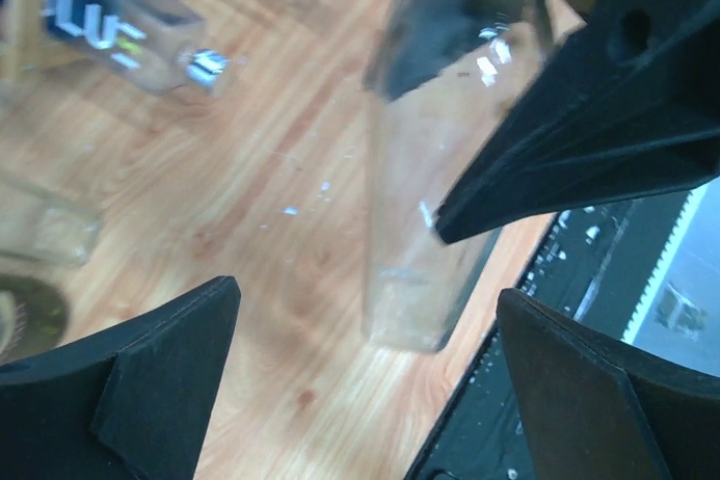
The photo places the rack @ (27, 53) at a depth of 322 mm.
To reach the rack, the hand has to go left.
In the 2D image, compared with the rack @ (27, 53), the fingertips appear lower.
